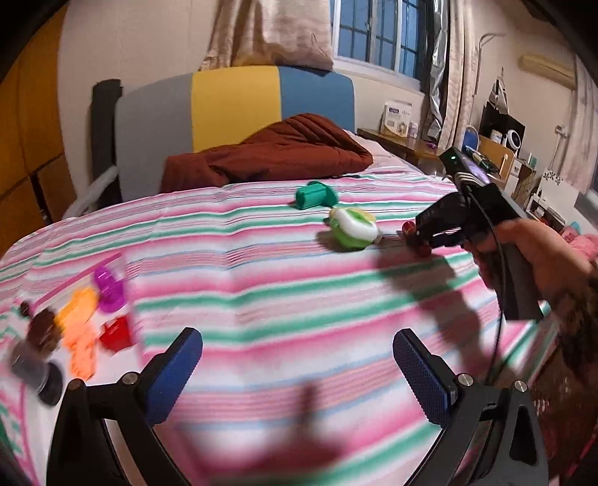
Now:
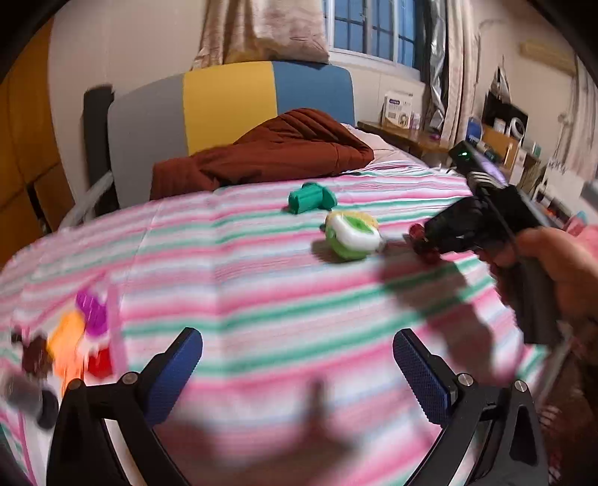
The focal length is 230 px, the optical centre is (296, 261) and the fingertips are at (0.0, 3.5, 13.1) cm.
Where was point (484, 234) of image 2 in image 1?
[468, 225]
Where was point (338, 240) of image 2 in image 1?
[341, 230]
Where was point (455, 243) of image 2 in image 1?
[445, 237]
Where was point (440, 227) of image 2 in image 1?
[430, 219]
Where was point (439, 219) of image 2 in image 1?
[429, 212]
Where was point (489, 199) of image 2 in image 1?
[472, 195]
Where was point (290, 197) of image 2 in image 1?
[297, 193]
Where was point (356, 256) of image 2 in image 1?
[357, 246]
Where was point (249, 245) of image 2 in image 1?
[259, 234]
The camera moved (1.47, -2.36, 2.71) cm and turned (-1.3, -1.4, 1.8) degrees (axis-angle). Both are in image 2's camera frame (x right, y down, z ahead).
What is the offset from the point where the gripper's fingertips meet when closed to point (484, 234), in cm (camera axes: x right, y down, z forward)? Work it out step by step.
In image 1: (468, 225)
Lens distortion: too large to triangulate
Depth by eye ≈ 15.7 cm
Right of the camera ≈ 17.1 cm
Down from the camera ≈ -2.5 cm
From the fingertips = (right, down, depth) − fingertips = (17.1, -2.5, 15.7) − (0.0, 3.5, 13.1) = (17.1, -6.0, 2.6) cm
Is that point where the fingertips would close? no
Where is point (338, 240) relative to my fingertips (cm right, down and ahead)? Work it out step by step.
In image 1: (341, 230)
Lens distortion: small
Without the rotation = (341, 230) rotated by (1.3, 1.4, -1.8) degrees = (346, 223)
Disparity in y = 223 − 240 = -17 px
Pixels from centre = 223 − 261 = -38 px
Depth = (focal length × move down − pixels from centre × move ahead) ÷ disparity = (230 × (-2.36) − (-38) × 2.71) ÷ (-17) = (-542.8 − (-102.98)) ÷ (-17) = -439.82 ÷ (-17) = 25.9 cm
Right of the camera = (x − centre x) × depth ÷ focal length = (338 − 296) × 25.9 ÷ 230 = 4.7 cm
Down from the camera = (y − centre y) × depth ÷ focal length = (240 − 261) × 25.9 ÷ 230 = -2.4 cm
From the fingertips = (right, down, depth) − fingertips = (4.7, -2.4, 25.9) − (0.0, 3.5, 13.1) = (4.7, -5.9, 12.8) cm
Is that point where the fingertips would close? no
